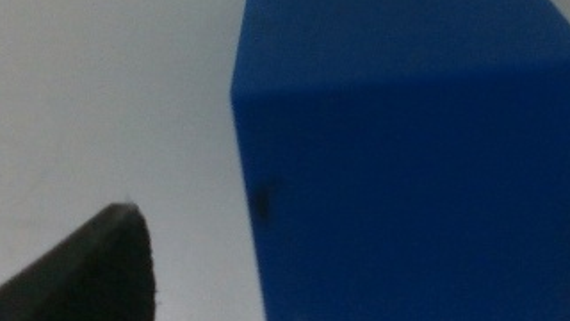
Wrist-cam up/down from the gripper's centerline toward the blue cube: up
